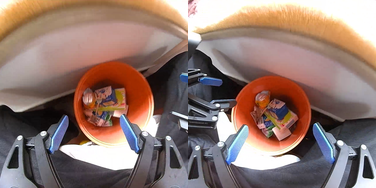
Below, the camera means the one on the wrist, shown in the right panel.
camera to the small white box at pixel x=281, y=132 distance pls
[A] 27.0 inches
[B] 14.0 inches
[B]
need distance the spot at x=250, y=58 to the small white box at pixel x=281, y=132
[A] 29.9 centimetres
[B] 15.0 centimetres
[A]
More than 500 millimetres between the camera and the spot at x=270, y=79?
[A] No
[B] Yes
[A]
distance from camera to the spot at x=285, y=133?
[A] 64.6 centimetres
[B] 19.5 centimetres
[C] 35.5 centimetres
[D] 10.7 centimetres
[C]
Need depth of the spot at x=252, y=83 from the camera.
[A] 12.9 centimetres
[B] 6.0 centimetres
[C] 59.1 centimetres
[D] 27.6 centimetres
[D]
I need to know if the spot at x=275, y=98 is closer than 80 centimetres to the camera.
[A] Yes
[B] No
[A]
